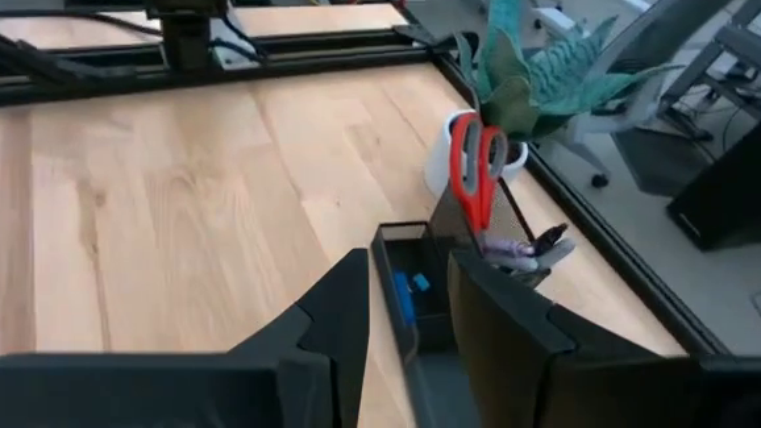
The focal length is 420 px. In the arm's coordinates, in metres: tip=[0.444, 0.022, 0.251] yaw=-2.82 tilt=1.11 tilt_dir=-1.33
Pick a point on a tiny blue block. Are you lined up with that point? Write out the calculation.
Tiny blue block: at (404, 293)
Where the gripper would land, going straight down: below the picture
Offset right in the picture ≈ 0.067 m
Offset up in the picture ≈ 0.133 m
Picture right, in the arm's axes = (cos(yaw), sin(yaw)) = (cos(-2.82), sin(-2.82)) = (-0.949, -0.316)
Picture up, in the arm's axes = (-sin(yaw), cos(yaw)) = (0.316, -0.949)
Move = offset right × picture right + offset up × picture up = 0.067 × (-0.949, -0.316) + 0.133 × (0.316, -0.949) = (-0.022, -0.147) m
Goal = tip + move = (0.444, 0.022) + (-0.022, -0.147) = (0.422, -0.125) m
Distance to move = √((-0.022)² + (-0.147)²) = 0.149 m
Lined up (within 0.02 m)? 0.149 ≥ 0.02, so no
